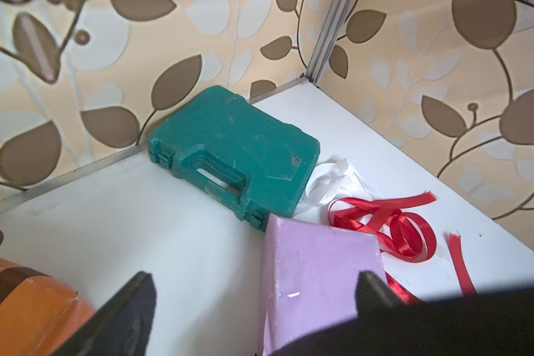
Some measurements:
1. Please say whether the lilac box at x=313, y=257 lies to the right of the robot's hand.
Yep.
2. How big is the gap between the gripper tips and the red ribbon at x=411, y=243? Answer in a sentence.
It measures 0.40 meters.
3. How far to go forward till I'm level with the lilac box? Tell me briefly.
Close to 0.13 meters.
